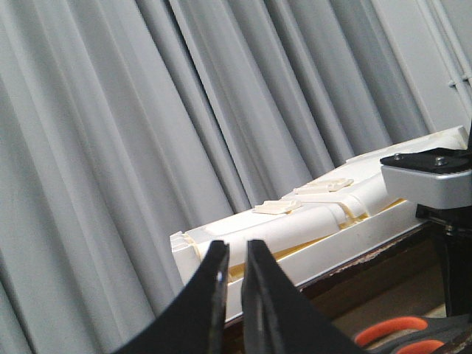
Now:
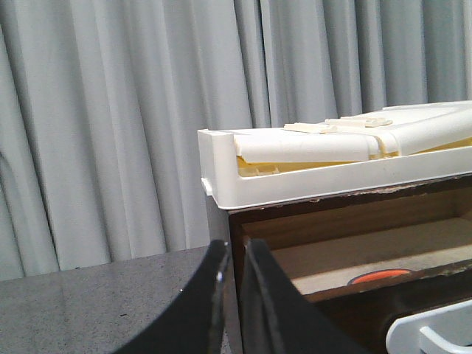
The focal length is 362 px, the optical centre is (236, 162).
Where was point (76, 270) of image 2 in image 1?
out of view
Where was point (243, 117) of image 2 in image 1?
[219, 201]
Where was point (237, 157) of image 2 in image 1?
hidden
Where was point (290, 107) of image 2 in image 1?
[262, 178]
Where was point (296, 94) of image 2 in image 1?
[264, 165]
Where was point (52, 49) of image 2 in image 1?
[14, 190]
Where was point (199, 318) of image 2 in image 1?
on the gripper
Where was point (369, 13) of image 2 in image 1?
[308, 75]
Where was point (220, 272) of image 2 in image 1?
on the gripper
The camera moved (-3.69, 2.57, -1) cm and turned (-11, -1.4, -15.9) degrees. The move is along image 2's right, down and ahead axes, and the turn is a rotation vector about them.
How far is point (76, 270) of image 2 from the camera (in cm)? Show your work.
Match in image 1: out of view, so can't triangulate
Estimated depth ≈ 83.2 cm
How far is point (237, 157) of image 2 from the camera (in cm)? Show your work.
Match in image 1: hidden, so can't triangulate
Estimated depth ≈ 34.8 cm
